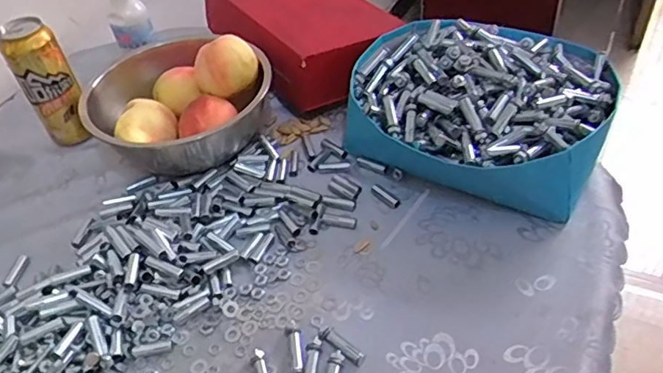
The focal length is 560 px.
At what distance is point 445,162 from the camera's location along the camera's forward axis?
1.901 feet

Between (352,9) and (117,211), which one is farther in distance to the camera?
(352,9)

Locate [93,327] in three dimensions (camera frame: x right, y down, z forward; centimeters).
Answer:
(-22.5, 13.4, 52.7)

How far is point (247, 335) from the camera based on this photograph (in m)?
0.54

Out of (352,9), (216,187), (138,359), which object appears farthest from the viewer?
(352,9)

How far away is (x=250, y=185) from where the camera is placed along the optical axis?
680mm

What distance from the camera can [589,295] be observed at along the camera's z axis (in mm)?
537

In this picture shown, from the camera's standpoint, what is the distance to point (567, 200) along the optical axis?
22.87 inches

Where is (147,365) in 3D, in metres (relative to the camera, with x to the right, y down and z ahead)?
(-0.174, 0.170, 0.528)

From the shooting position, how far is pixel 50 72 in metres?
0.71

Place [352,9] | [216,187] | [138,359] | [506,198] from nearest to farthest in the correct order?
[138,359] < [506,198] < [216,187] < [352,9]

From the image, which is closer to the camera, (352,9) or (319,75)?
(319,75)

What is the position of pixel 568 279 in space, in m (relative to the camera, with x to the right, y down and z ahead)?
(0.236, 0.092, 0.553)

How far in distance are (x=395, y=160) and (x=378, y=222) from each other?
0.08 metres

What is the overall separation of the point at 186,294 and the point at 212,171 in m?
0.19

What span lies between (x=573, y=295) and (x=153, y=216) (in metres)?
0.45

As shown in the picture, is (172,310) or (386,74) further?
(386,74)

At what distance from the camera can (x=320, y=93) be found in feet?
2.42

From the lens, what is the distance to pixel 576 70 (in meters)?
0.65

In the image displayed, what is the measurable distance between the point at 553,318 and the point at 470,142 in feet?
0.62

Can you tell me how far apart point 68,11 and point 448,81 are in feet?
2.31

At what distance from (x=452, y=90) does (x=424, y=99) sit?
0.03m

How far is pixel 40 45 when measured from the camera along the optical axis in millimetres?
692
